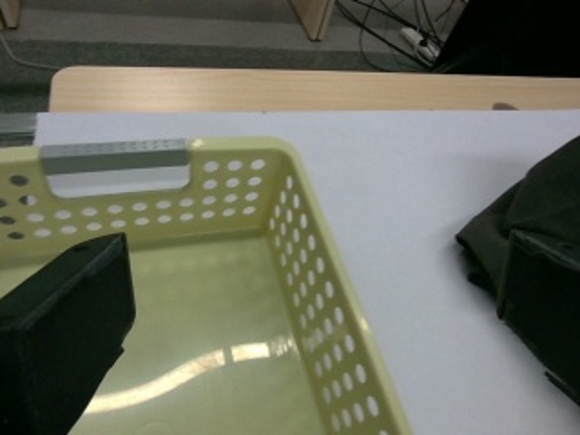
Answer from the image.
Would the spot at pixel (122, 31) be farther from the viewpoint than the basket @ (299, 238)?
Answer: Yes.
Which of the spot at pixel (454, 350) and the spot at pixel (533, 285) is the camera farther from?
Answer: The spot at pixel (454, 350).
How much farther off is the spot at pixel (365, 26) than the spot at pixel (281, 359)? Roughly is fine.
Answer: Approx. 68 inches.
